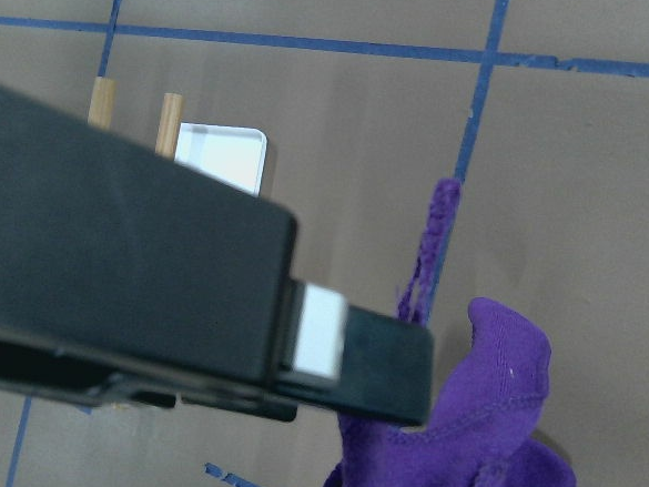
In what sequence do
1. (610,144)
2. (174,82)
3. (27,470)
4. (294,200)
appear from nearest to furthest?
(610,144) < (294,200) < (174,82) < (27,470)

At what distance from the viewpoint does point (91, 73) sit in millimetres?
566

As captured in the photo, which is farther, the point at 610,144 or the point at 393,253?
the point at 393,253

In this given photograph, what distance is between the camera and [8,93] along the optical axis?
0.196 ft

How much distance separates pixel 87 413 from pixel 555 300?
1.533 ft

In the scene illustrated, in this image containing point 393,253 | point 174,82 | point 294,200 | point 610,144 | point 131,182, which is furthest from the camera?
point 174,82

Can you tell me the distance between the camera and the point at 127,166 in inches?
2.63

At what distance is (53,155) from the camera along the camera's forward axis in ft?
0.20

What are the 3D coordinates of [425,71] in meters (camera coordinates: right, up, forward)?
(0.082, 0.140, 0.422)

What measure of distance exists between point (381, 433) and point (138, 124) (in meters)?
0.48

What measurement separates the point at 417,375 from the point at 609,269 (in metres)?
0.31

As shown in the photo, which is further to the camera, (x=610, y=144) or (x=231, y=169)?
(x=231, y=169)

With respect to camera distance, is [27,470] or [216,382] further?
[27,470]

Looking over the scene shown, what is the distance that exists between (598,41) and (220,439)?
452 mm

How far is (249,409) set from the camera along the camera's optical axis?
0.13 metres

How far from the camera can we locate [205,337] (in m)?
0.07

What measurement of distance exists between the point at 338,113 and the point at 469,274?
0.18m

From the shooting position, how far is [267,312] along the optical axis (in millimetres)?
78

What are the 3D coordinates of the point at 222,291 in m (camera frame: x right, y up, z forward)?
(-0.015, -0.007, 0.074)

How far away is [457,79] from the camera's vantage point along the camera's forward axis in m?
0.41

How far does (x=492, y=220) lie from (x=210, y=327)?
0.35 m

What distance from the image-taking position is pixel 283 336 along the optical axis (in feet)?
0.27

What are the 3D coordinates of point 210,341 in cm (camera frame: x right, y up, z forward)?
(-1.6, -1.4, 7.2)
